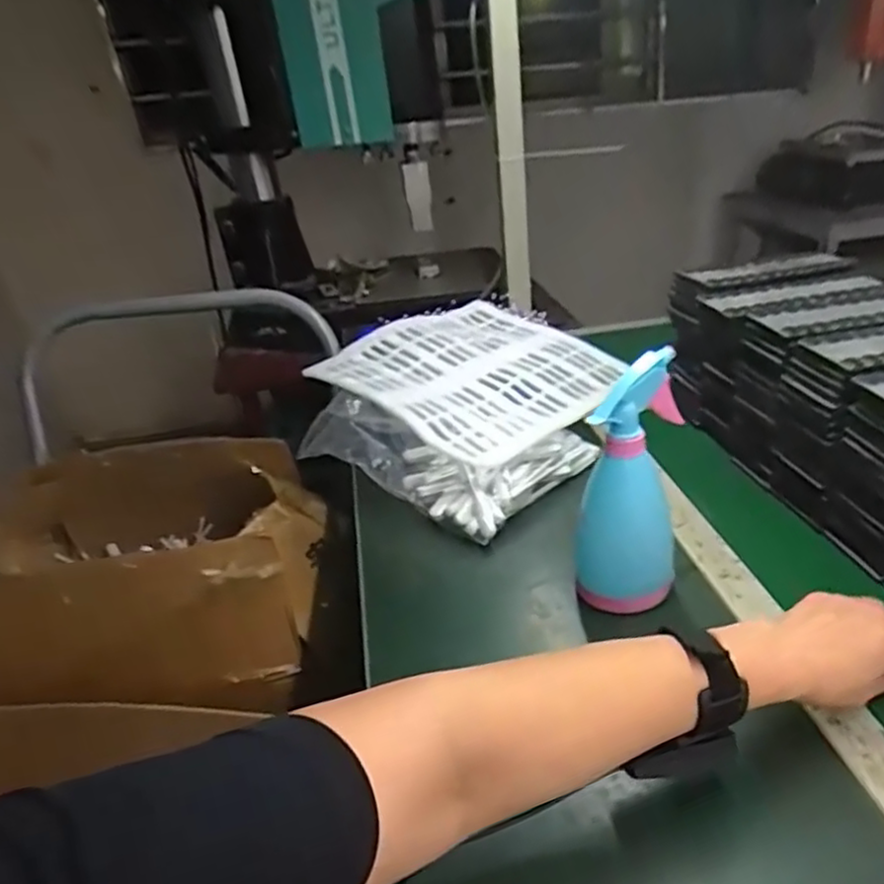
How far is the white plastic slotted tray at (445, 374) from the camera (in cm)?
84.5
